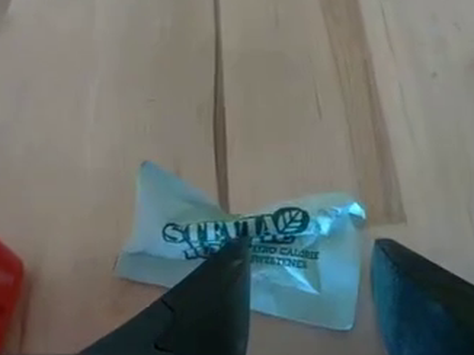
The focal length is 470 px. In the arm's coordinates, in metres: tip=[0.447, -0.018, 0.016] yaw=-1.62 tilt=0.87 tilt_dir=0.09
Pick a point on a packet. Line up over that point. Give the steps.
Packet: pixel (300, 271)
Where the gripper would land: (313, 259)
Error right in the picture ≈ -0.004 m
Error up in the picture ≈ -0.002 m
Picture right, in the arm's axes = (cos(yaw), sin(yaw)) = (cos(-1.62), sin(-1.62)) = (-0.049, -0.999)
Picture up, in the arm's axes = (-sin(yaw), cos(yaw)) = (0.999, -0.049)
Move = error right * picture right + error up * picture up = -0.004 * (-0.049, -0.999) + (-0.002) * (0.999, -0.049) = (-0.002, 0.004) m
Target = tip + move = (0.447, -0.018) + (-0.002, 0.004) = (0.445, -0.014) m
Distance to move = sqrt((-0.002)^2 + 0.004^2) = 0.004 m
Lined up before the move (within 0.02 m)? 0.004 < 0.02, so yes
